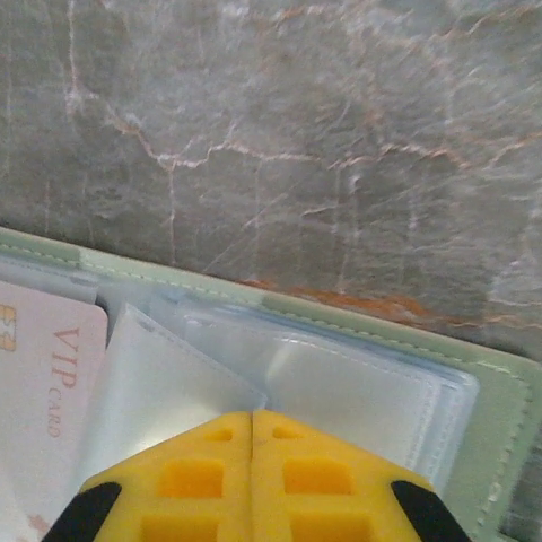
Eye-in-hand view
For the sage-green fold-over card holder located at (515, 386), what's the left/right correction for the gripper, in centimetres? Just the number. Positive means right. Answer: 5
